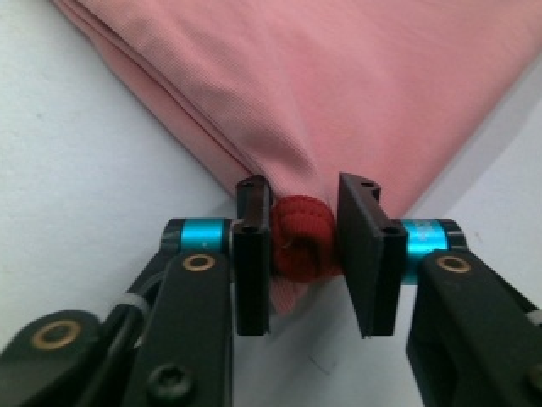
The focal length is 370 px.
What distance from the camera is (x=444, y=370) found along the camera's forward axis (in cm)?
6.5

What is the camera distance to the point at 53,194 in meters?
0.104

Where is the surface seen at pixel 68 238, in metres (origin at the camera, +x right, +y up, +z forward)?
(-0.055, -0.009, 0.099)

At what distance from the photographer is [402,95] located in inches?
5.95

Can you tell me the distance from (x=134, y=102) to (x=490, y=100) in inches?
5.99

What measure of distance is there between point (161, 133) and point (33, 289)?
2.22 inches

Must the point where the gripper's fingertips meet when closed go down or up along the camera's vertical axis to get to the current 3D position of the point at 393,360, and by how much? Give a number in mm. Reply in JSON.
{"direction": "down", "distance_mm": 36}

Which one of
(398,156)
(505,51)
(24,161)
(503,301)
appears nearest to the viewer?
(503,301)

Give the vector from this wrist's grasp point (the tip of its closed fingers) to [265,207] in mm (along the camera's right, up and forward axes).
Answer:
(-11, 7, -31)

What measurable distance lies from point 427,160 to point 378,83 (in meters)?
0.040

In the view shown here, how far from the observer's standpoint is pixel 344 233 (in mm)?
92

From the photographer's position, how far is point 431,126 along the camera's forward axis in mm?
145

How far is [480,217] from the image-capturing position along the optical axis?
0.450 ft

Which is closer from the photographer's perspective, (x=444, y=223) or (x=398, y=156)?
(x=444, y=223)

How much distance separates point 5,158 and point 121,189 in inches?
1.33

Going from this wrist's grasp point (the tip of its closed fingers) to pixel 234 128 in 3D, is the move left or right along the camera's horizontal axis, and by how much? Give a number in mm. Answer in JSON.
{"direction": "left", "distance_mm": 20}

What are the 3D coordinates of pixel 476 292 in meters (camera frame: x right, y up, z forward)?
(0.035, -0.015, 0.063)

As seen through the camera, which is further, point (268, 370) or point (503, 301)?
point (268, 370)

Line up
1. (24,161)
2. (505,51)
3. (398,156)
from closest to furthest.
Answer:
(24,161), (398,156), (505,51)

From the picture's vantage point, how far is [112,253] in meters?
0.100

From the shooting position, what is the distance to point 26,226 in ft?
0.323

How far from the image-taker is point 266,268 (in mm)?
74

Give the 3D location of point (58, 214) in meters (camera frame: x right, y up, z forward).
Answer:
(-0.059, -0.003, 0.102)

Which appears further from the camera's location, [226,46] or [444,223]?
[226,46]

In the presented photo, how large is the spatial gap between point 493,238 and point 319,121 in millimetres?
77

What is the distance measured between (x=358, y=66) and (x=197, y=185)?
0.289 ft

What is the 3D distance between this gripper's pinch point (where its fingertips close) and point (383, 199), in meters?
0.028
